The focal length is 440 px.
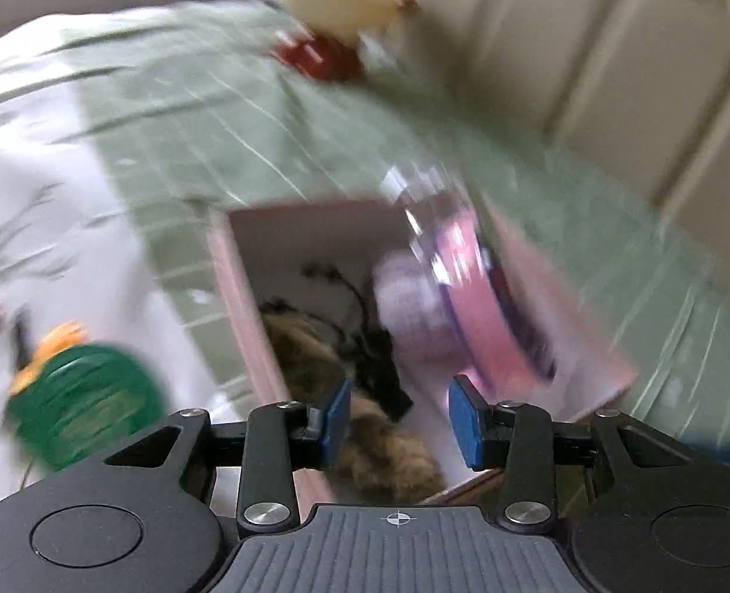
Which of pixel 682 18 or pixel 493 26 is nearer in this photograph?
pixel 682 18

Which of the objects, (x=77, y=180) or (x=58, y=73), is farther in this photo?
(x=58, y=73)

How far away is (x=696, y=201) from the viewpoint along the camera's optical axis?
1.371 feet

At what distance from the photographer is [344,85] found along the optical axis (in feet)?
1.96

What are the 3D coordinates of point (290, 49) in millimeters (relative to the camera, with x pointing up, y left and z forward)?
(399, 128, 635)

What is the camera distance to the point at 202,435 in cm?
8.5

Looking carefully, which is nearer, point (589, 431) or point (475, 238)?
point (589, 431)

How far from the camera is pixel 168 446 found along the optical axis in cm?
8.3

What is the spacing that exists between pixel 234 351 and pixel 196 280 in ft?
0.21

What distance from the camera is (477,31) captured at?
1.910 feet

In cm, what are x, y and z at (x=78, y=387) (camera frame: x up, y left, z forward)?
(-3.6, 11.2, 14.3)

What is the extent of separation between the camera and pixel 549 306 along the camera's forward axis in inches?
11.33

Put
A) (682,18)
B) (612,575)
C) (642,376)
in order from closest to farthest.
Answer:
(612,575) < (642,376) < (682,18)

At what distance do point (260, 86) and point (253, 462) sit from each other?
1.831 ft

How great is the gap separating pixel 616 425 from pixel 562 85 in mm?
576

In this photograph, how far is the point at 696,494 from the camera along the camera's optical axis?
5.5 cm

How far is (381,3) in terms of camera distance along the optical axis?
52.4 cm

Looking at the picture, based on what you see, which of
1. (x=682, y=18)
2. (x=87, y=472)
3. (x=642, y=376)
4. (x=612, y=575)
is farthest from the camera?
(x=682, y=18)

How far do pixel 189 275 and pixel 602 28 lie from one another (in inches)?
22.01

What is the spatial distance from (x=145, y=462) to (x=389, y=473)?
153 mm

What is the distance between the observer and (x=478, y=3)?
0.56 metres

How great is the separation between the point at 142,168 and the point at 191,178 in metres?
0.05

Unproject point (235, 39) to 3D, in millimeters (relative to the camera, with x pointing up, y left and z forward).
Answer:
(451, 239, 668)
